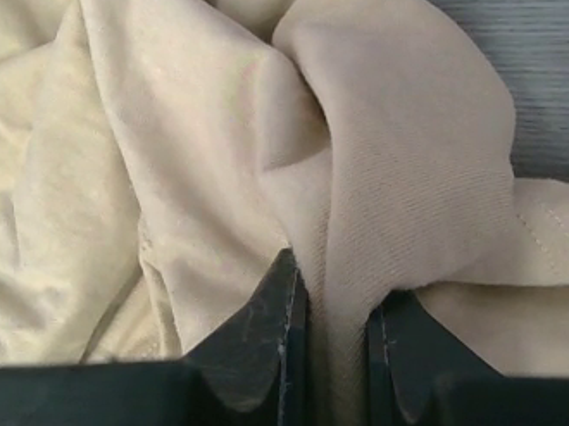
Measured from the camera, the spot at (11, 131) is 24.7 centimetres away.
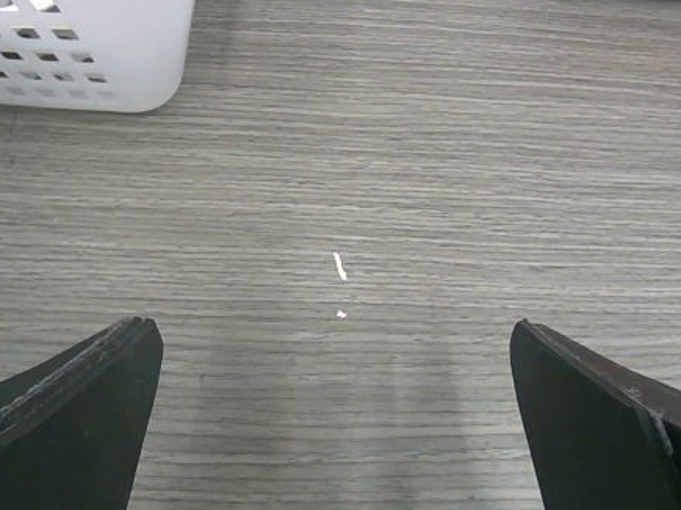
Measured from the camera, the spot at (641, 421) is 8.6 centimetres away.
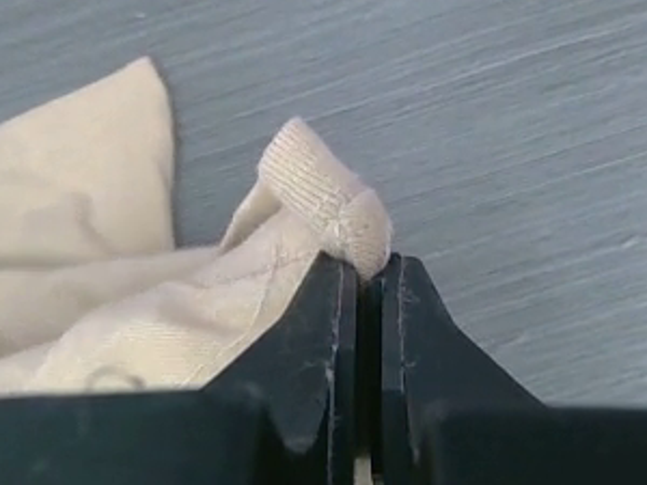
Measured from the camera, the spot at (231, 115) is 43.8 centimetres away.
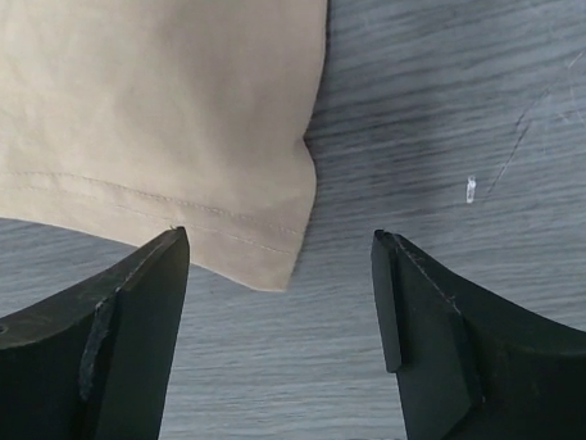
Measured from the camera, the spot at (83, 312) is 8.5 centimetres away.
